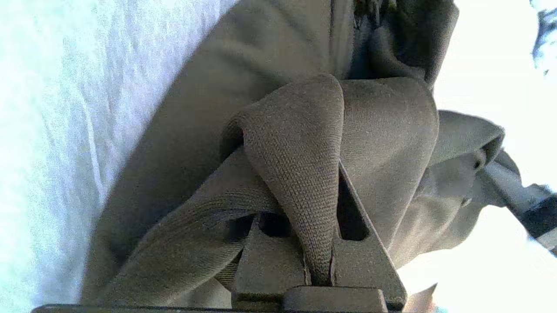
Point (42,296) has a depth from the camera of 16.9 centimeters.
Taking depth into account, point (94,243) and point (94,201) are 2.8 centimeters apart.
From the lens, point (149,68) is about 18.3 centimeters away.
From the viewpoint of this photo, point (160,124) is 19.4 centimeters away.
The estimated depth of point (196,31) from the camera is 19.7 centimeters.
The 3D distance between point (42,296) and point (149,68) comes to 15.4 centimeters.
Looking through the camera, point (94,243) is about 18.1 centimeters away.
